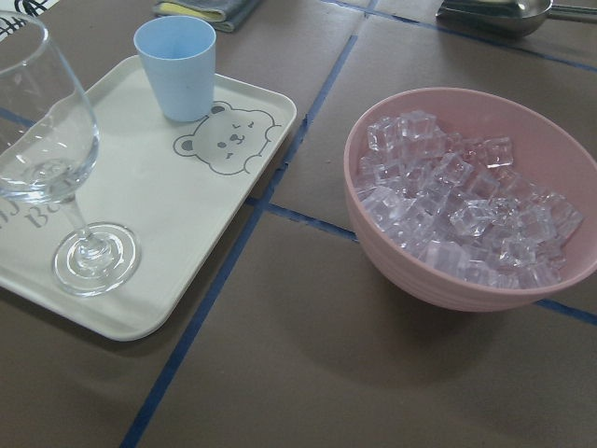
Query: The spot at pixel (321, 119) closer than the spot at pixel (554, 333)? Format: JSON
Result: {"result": false}
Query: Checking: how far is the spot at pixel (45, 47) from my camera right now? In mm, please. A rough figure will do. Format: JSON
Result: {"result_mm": 215}
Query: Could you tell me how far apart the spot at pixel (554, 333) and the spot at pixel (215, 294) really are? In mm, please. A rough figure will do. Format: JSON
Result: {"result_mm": 281}
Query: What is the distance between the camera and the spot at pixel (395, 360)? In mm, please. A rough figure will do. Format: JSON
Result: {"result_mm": 333}
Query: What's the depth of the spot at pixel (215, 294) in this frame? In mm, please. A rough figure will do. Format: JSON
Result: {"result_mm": 355}
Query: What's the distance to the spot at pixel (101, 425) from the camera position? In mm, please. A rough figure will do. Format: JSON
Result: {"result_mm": 292}
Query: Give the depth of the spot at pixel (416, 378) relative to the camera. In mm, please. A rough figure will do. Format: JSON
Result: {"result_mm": 327}
